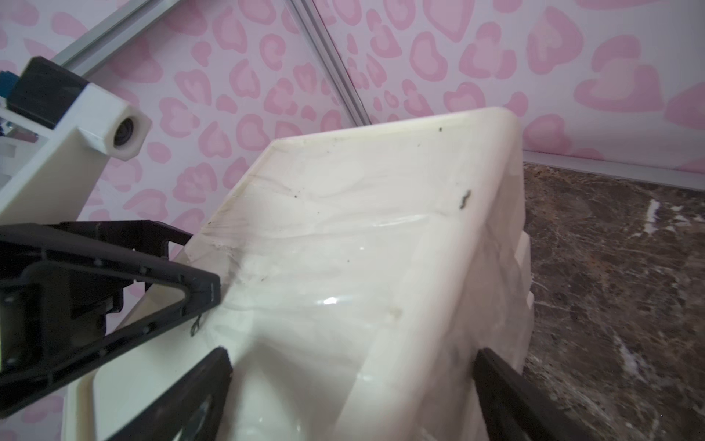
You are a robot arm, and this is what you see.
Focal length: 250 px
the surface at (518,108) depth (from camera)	339 mm
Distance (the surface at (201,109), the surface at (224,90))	56 mm
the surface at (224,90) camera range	479 mm
